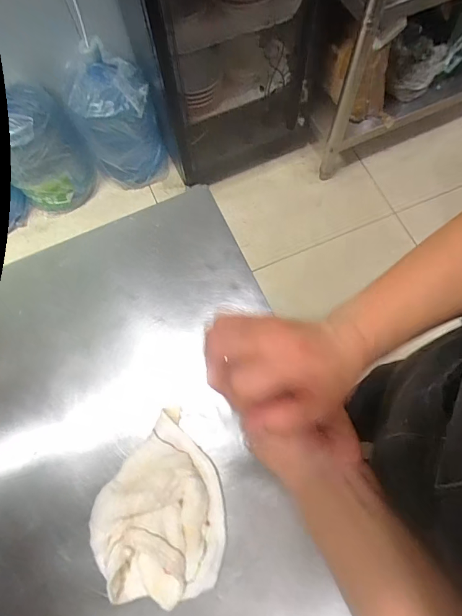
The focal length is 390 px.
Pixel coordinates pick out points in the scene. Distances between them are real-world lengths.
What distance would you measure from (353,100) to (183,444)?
1292 millimetres

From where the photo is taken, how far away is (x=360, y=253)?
1.527m

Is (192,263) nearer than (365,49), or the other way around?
(192,263)

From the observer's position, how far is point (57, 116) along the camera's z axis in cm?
120.6

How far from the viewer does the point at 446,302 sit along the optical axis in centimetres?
29.7

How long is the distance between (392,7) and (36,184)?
1.175 metres

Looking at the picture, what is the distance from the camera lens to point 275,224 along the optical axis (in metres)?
1.478

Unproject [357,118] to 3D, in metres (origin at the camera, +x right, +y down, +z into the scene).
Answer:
(0.448, -0.671, 1.384)

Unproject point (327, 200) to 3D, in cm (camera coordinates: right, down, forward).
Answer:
(36.9, -41.2, 150.1)

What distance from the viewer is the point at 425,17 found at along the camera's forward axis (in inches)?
50.33

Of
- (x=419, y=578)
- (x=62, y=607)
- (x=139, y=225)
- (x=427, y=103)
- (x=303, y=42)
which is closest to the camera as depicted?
(x=419, y=578)

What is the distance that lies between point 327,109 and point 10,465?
4.700 ft

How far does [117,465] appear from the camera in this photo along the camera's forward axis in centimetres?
47.2

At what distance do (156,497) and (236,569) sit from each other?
122mm

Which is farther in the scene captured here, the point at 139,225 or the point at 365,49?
the point at 365,49

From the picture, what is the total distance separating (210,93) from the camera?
1.253 metres

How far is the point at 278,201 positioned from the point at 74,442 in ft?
4.042

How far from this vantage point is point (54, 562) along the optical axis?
0.448m

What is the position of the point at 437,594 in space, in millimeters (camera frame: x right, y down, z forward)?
(121, 168, 230)

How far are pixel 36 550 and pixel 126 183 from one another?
1291mm

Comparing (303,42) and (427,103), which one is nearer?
(303,42)

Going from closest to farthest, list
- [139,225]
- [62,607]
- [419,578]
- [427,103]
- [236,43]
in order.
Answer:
[419,578] < [62,607] < [139,225] < [236,43] < [427,103]

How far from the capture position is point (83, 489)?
0.463 m
